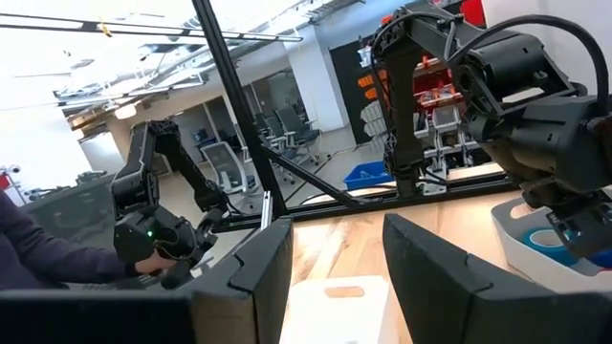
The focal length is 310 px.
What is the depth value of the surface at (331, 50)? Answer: 515.8 centimetres.
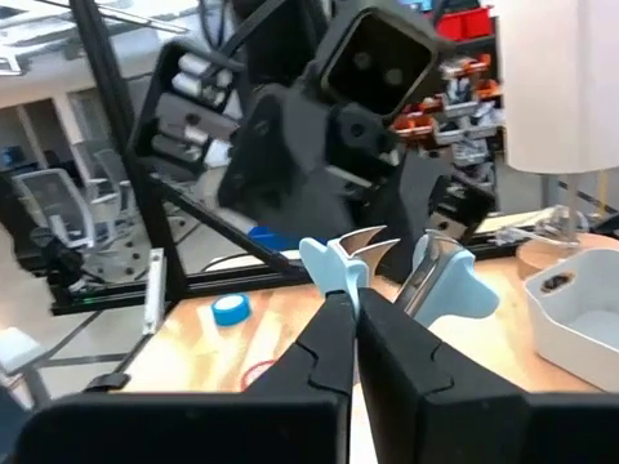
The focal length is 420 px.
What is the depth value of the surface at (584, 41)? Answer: 42.9 centimetres.
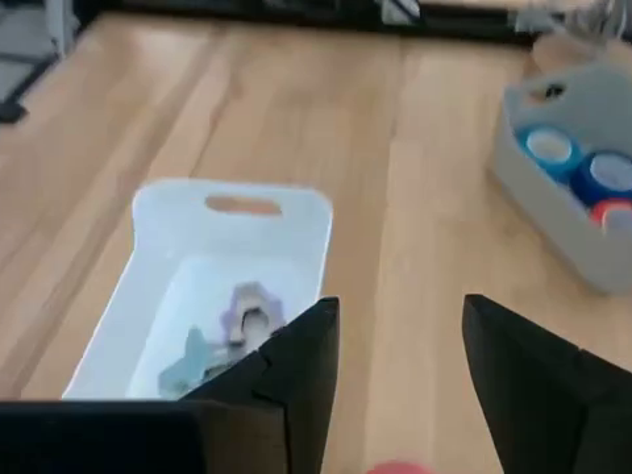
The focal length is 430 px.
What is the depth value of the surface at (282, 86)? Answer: 51.8 centimetres.
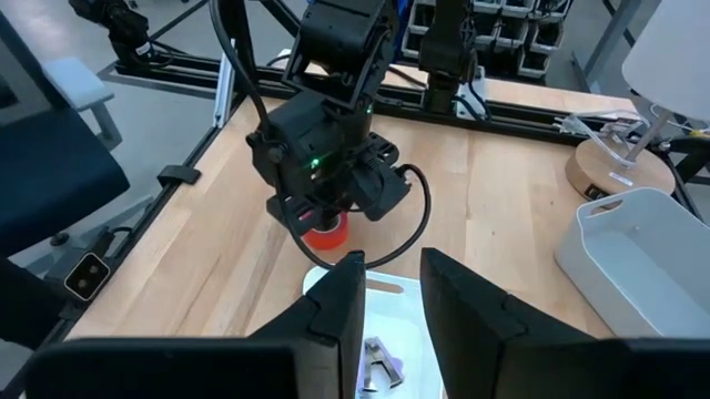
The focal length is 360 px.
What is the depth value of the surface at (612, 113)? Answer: 63.0 centimetres.
